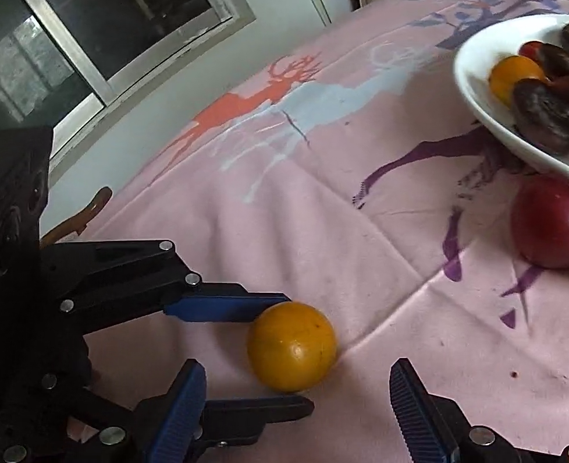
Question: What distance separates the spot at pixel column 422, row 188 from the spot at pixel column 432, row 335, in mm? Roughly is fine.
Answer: 91 mm

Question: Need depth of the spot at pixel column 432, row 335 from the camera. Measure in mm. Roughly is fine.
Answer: 136 mm

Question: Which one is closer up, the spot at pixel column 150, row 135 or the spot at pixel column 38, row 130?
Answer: The spot at pixel column 38, row 130

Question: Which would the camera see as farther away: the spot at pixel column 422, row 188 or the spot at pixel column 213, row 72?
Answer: The spot at pixel column 213, row 72

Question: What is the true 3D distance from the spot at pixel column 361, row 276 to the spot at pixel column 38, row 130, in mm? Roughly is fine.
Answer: 156 mm

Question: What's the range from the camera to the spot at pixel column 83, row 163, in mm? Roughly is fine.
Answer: 1023 mm

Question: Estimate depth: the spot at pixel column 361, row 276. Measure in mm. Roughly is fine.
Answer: 173 mm

